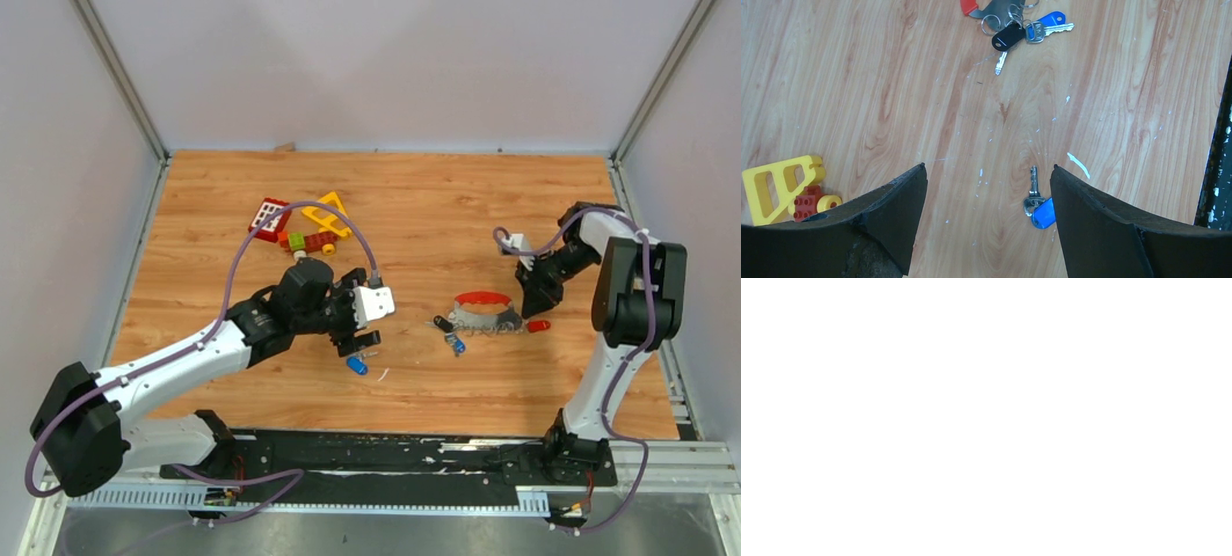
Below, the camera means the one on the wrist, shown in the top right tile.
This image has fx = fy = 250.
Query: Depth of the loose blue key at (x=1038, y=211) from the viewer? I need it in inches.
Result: 10.2 inches
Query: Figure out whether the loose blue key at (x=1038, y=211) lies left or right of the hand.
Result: right
